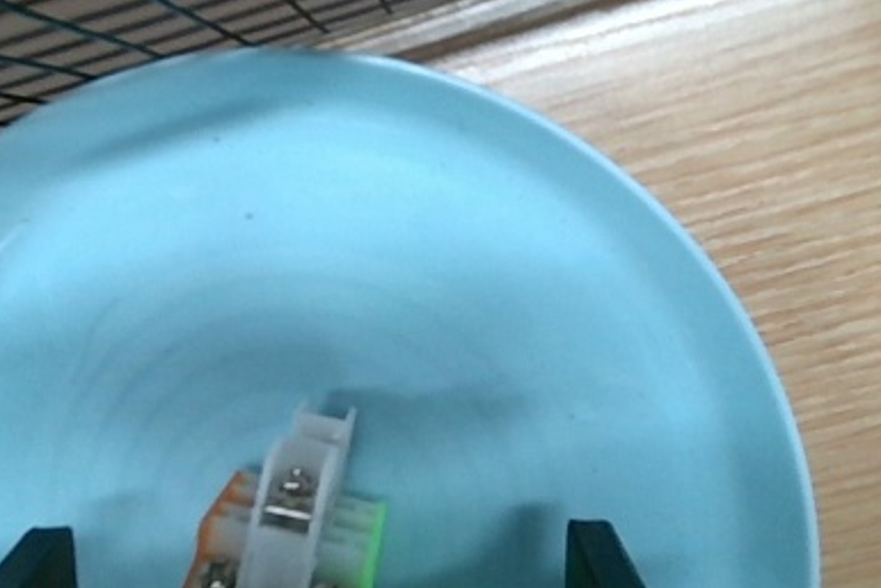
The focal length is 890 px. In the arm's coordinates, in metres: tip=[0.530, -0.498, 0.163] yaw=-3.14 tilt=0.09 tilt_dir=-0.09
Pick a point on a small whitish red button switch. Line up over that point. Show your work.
Small whitish red button switch: pixel (278, 582)
Going straight down, the gripper lands at: (324, 548)
Gap right in the image ≈ -0.005 m
Gap up in the image ≈ 0.002 m
Image right, in the arm's axes = (cos(yaw), sin(yaw)) = (cos(-3.14), sin(-3.14)) = (-1.000, -0.002)
Image up, in the arm's axes = (-sin(yaw), cos(yaw)) = (0.002, -1.000)
Move = gap right * image right + gap up * image up = -0.005 * (-1.000, -0.002) + 0.002 * (0.002, -1.000) = (0.005, -0.002) m
Target = tip + move = (0.530, -0.498) + (0.005, -0.002) = (0.535, -0.500) m
Length of the move = sqrt(0.005^2 + (-0.002)^2) = 0.005 m
Already lined up (within 0.02 m)? 0.005 < 0.02, so yes
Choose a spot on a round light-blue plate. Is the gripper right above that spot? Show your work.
Round light-blue plate: pixel (330, 275)
Going straight down, the gripper lands at: (324, 548)
Gap right in the image ≈ -0.001 m
Gap up in the image ≈ 0.048 m
Image right, in the arm's axes = (cos(yaw), sin(yaw)) = (cos(-3.14), sin(-3.14)) = (-1.000, -0.002)
Image up, in the arm's axes = (-sin(yaw), cos(yaw)) = (0.002, -1.000)
Move = gap right * image right + gap up * image up = -0.001 * (-1.000, -0.002) + 0.048 * (0.002, -1.000) = (0.001, -0.048) m
Target = tip + move = (0.530, -0.498) + (0.001, -0.048) = (0.531, -0.546) m
Length of the move = sqrt(0.001^2 + (-0.048)^2) = 0.048 m
Lined up (within 0.02 m)? 0.048 >= 0.02, so no
